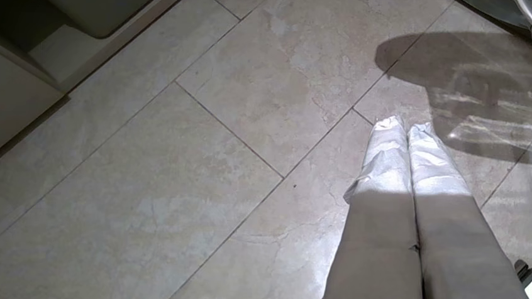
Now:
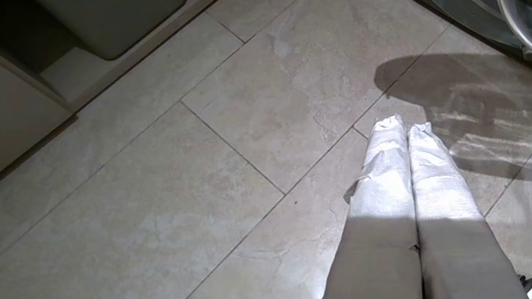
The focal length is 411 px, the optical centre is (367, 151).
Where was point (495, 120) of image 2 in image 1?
[499, 101]
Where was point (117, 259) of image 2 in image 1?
[114, 243]
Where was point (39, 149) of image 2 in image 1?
[31, 131]
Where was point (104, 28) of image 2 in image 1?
[92, 5]
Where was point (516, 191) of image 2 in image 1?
[519, 175]
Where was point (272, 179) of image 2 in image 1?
[270, 162]
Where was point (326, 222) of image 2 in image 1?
[325, 206]
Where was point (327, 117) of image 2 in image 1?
[326, 98]
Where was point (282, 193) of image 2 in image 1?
[281, 176]
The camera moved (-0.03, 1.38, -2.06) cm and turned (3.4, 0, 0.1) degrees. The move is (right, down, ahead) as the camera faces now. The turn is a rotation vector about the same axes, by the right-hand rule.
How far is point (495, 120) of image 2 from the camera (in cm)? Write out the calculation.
Same point in image 1: (499, 101)
Lens distortion: small
Corrected for the turn = (499, 101) rotated by (-3.4, 0, -0.1) degrees = (498, 125)
Disparity in y = 125 - 120 = 5 px, too small to triangulate
Depth by eye ≈ 92.3 cm
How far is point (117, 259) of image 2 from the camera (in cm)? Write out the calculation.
Same point in image 1: (114, 243)
Lens distortion: small
Corrected for the turn = (114, 243) rotated by (-3.4, 0, -0.1) degrees = (110, 269)
Disparity in y = 269 - 259 = 10 px
Pixels from centre = 269 - 151 = 118 px
Depth = (focal length · move down - pixels from centre · move ahead) / disparity = (411 · 1.38 - 118 · (-2.06)) / 10 = (567.18 - (-243.08)) / 10 = 810.26 / 10 = 81.0 cm
